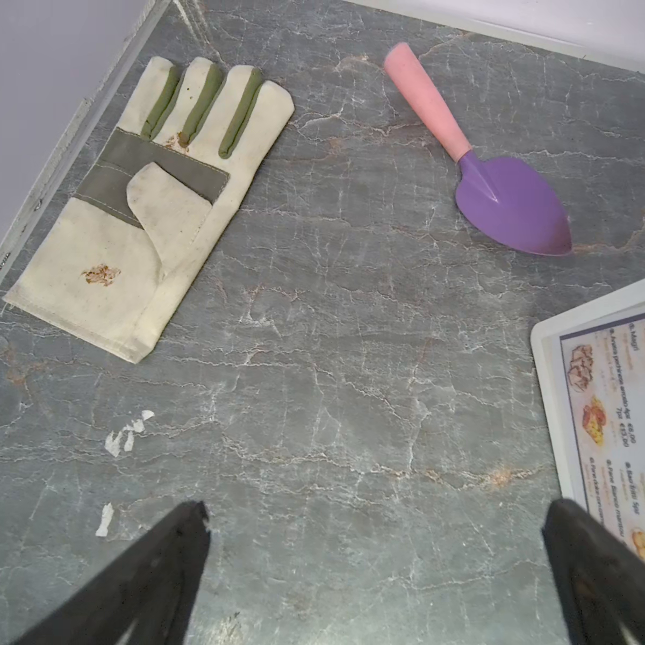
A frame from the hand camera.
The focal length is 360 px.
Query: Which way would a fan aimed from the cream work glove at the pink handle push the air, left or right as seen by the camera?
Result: right
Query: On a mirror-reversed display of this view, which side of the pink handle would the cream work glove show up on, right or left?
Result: right
